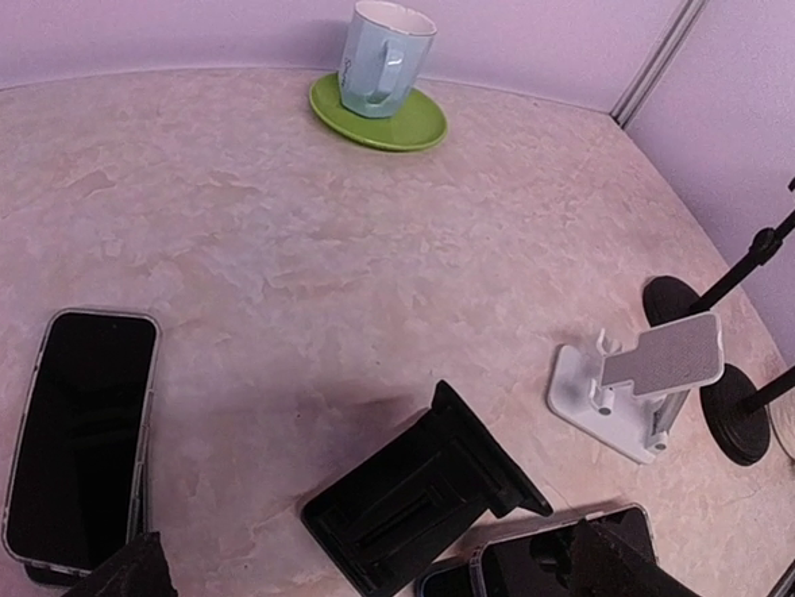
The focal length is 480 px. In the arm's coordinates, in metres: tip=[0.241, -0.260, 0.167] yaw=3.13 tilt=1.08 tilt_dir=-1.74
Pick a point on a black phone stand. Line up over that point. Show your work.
Black phone stand: pixel (385, 520)
Where the gripper would land: (283, 590)
Offset right in the picture ≈ 0.042 m
Offset up in the picture ≈ 0.032 m
Picture right, in the arm's axes = (cos(yaw), sin(yaw)) = (cos(3.13), sin(3.13)) = (-1.000, 0.012)
Picture up, in the arm's axes = (-sin(yaw), cos(yaw)) = (-0.012, -1.000)
Move = offset right · picture right + offset up · picture up = 0.042 · (-1.000, 0.012) + 0.032 · (-0.012, -1.000) = (-0.042, -0.031) m
Goal = tip + move = (0.241, -0.260) + (-0.042, -0.031) = (0.199, -0.291) m
Distance to move = √((-0.042)² + (-0.031)²) = 0.052 m
Already lined up (within 0.02 m)? 0.052 ≥ 0.02, so no
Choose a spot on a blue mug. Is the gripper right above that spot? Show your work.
Blue mug: pixel (392, 37)
Where the gripper would land: (283, 590)
Offset right in the picture ≈ 0.044 m
Offset up in the picture ≈ 0.414 m
Picture right, in the arm's axes = (cos(yaw), sin(yaw)) = (cos(3.13), sin(3.13)) = (-1.000, 0.012)
Picture up, in the arm's axes = (-sin(yaw), cos(yaw)) = (-0.012, -1.000)
Move = offset right · picture right + offset up · picture up = 0.044 · (-1.000, 0.012) + 0.414 · (-0.012, -1.000) = (-0.049, -0.413) m
Goal = tip + move = (0.241, -0.260) + (-0.049, -0.413) = (0.192, -0.673) m
Distance to move = √((-0.049)² + (-0.413)²) = 0.416 m
Lined up (within 0.02 m)? 0.416 ≥ 0.02, so no
